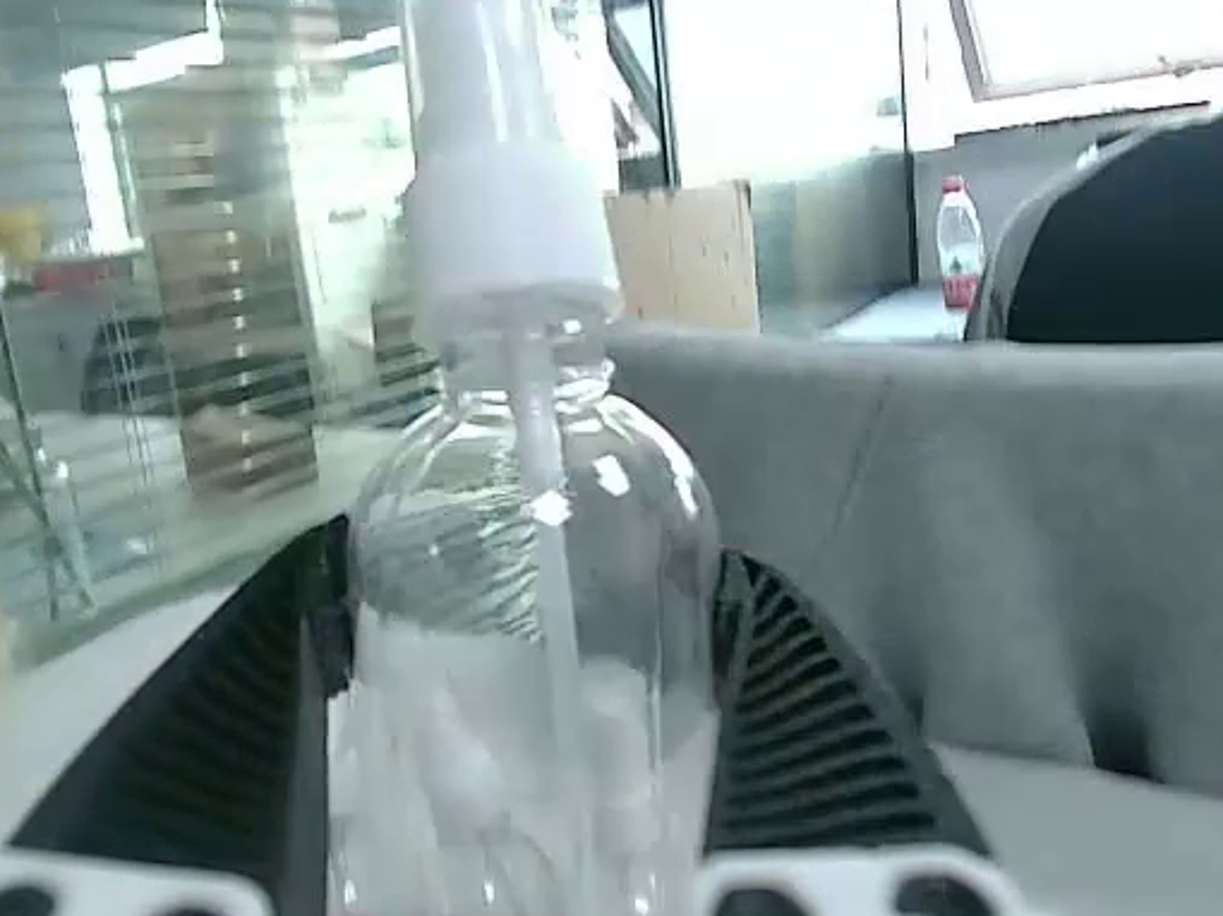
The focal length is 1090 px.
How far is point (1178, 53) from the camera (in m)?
1.875
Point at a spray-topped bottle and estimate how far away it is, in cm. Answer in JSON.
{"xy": [533, 545], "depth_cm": 11.5}
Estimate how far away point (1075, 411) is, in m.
0.417
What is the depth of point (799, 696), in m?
0.099
